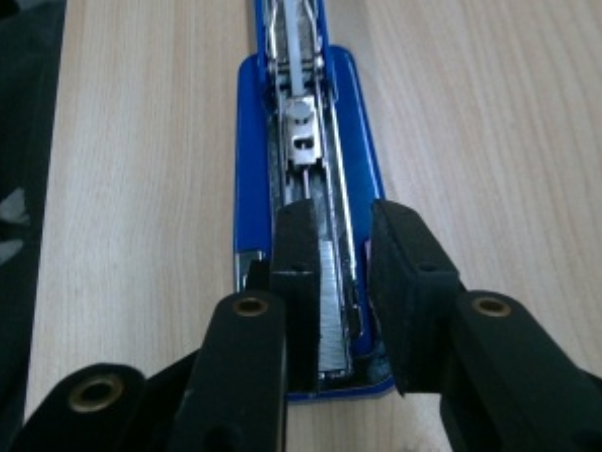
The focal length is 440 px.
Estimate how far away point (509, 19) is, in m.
0.193
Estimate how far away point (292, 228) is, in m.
0.092
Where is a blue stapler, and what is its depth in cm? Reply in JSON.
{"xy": [307, 161], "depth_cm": 14.2}
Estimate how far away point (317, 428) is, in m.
0.144
